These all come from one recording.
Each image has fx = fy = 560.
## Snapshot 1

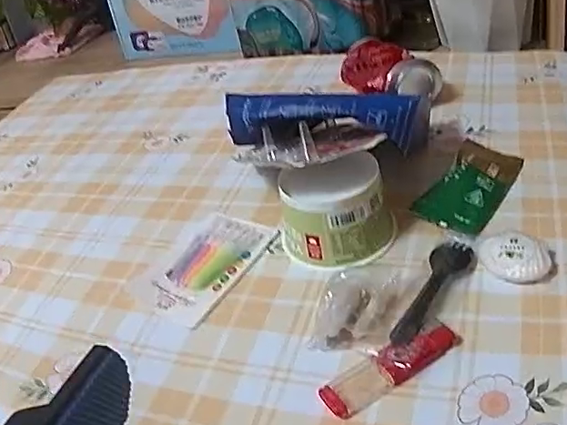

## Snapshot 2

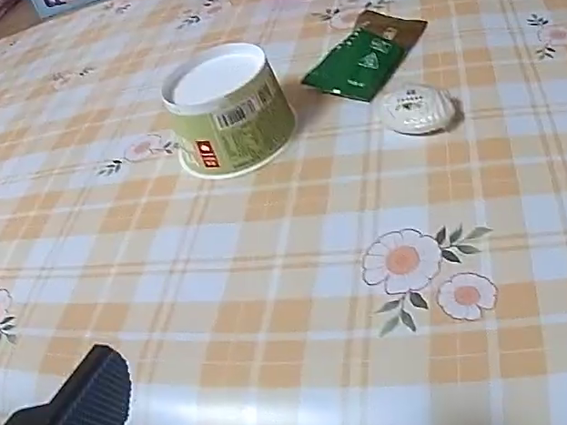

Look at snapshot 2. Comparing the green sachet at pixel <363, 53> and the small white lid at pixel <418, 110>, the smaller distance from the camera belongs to the small white lid.
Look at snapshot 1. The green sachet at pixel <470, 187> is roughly 1.9 inches across.
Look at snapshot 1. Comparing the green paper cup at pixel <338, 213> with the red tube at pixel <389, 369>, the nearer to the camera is the red tube.
